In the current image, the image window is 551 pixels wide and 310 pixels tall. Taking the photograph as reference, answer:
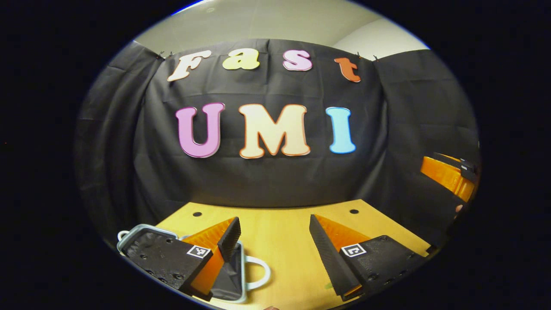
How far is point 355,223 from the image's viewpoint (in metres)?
0.472

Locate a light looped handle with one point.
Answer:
(260, 273)

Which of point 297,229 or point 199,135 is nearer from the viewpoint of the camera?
point 297,229

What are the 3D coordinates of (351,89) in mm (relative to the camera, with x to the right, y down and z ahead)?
(492, -493, 683)

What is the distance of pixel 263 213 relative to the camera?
63.8 cm

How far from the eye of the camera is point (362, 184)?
28.56 inches

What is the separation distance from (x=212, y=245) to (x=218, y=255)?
11mm

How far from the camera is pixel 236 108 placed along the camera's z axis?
0.656 metres

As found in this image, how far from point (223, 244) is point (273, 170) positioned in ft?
2.007

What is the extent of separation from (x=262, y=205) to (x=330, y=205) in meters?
0.382

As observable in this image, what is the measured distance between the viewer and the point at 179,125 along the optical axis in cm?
62.9

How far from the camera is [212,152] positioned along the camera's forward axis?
0.653m

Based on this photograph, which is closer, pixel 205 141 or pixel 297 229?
pixel 297 229

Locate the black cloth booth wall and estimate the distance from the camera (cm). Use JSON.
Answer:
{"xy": [275, 177], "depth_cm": 69.9}

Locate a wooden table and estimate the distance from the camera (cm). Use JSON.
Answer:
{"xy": [280, 241], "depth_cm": 42.3}

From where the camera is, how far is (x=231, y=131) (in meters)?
0.659

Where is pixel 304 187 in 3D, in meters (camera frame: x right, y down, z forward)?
(0.158, 0.187, 0.713)

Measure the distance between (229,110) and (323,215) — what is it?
767mm

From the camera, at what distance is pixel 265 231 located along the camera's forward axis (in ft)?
1.593

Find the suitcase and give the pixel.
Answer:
(234, 280)
